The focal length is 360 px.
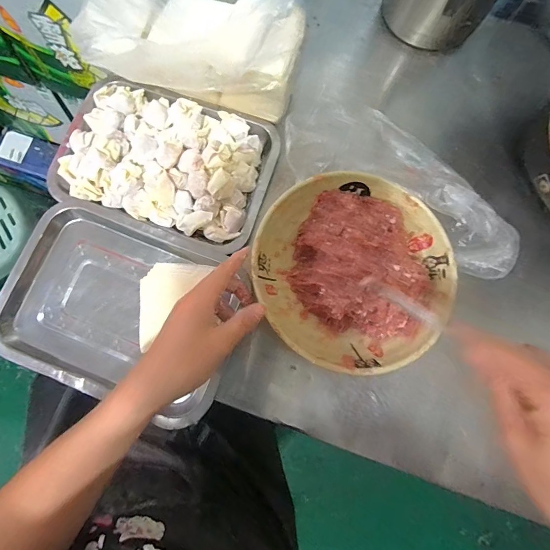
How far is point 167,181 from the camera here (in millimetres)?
377

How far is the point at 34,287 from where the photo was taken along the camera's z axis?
0.378m

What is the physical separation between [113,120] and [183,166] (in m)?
0.105

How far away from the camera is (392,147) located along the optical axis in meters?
0.428

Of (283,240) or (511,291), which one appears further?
(511,291)

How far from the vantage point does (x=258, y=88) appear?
1.152ft

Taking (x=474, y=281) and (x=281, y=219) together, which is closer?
(x=281, y=219)

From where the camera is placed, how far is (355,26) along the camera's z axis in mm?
499

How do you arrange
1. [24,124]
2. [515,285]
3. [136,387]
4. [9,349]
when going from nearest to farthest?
[136,387]
[9,349]
[515,285]
[24,124]

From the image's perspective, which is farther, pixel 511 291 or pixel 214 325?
pixel 511 291

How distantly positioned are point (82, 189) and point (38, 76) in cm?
44.3

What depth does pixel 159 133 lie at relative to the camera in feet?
1.323

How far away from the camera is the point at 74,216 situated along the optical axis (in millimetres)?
388

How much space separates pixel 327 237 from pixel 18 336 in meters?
0.345

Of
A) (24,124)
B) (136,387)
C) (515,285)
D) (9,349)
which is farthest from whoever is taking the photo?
(24,124)

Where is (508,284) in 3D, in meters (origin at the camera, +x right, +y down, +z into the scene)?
(0.268, 0.008, 0.456)

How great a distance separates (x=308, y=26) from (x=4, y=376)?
1.321 metres

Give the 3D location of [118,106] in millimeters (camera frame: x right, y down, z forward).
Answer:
(-193, -207, 405)

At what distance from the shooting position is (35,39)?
1.687 feet

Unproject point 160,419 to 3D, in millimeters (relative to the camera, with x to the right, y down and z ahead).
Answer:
(-119, 145, 368)

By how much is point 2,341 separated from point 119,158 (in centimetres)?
23.2

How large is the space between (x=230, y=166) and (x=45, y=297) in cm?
25.8

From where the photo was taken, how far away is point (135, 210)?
0.389 m
